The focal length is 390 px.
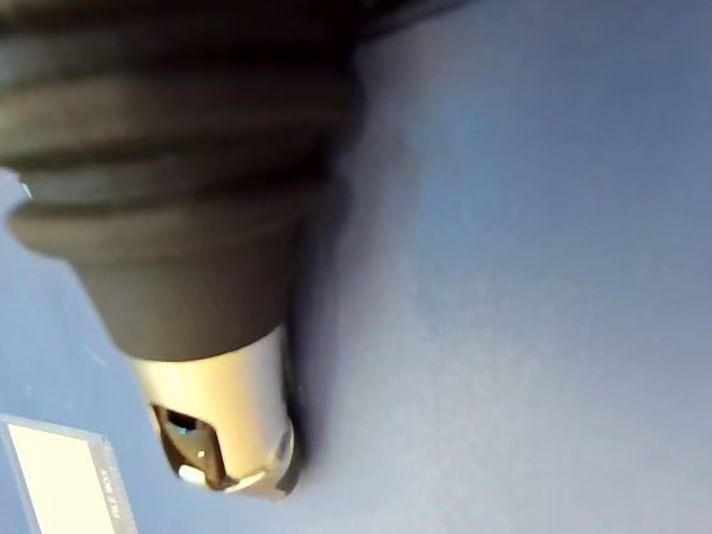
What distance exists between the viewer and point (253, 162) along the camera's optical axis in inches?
2.41

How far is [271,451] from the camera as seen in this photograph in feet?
0.28

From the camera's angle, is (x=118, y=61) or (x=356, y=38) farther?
(x=356, y=38)

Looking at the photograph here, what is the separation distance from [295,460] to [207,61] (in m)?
0.11

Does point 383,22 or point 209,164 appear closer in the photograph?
point 209,164

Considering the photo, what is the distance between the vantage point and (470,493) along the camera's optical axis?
10.6 centimetres

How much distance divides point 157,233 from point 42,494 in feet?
0.60

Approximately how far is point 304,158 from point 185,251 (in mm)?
27

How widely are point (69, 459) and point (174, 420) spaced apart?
0.11 metres

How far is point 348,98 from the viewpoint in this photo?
0.07 meters

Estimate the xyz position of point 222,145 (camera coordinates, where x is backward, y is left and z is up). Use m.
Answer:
(-0.057, 0.020, 0.018)

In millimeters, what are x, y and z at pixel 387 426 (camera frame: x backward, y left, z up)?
(-113, -9, -47)

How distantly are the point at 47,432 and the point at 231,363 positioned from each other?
0.448 feet

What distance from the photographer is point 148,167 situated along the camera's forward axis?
0.05 meters

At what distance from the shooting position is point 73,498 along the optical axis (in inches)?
5.94

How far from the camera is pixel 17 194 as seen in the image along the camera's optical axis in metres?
0.15

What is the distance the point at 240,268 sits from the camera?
64mm

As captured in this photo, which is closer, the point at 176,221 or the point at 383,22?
the point at 176,221

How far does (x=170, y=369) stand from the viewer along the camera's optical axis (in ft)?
0.23

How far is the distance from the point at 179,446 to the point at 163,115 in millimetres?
66

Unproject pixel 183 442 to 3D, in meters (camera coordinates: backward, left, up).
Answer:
(-0.080, 0.036, -0.037)
